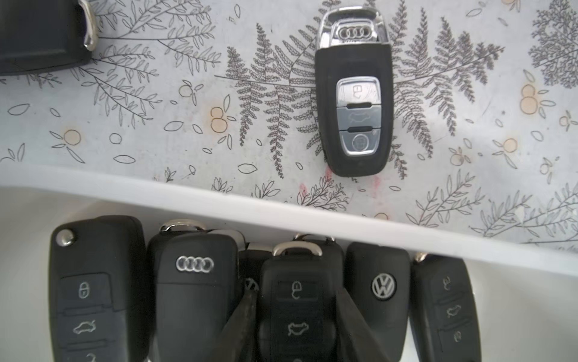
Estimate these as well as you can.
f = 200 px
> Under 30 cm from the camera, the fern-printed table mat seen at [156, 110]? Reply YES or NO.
YES.
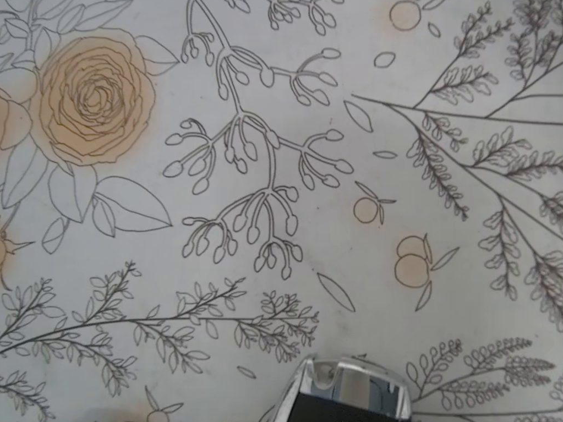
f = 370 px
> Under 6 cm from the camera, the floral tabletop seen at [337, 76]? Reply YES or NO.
NO.
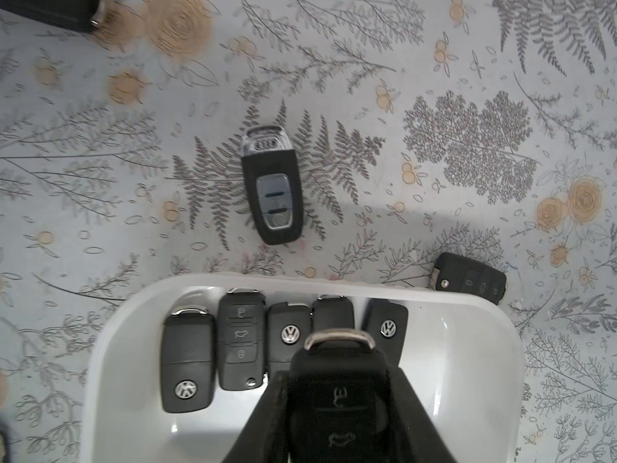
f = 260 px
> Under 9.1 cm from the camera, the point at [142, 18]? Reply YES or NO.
NO.
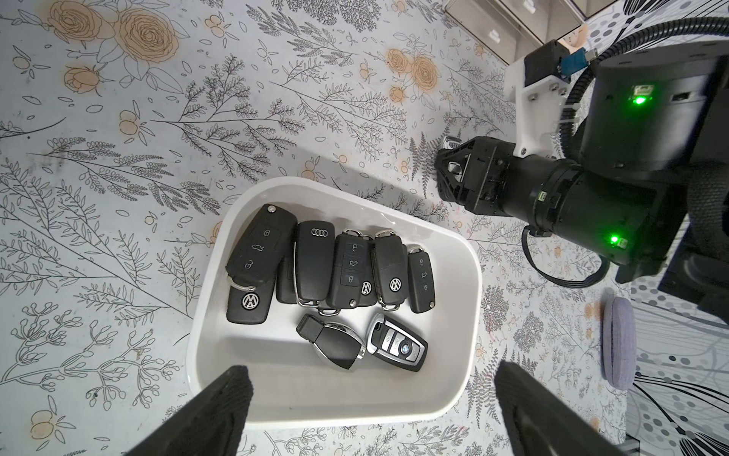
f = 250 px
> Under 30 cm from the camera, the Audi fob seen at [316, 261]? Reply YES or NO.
YES.
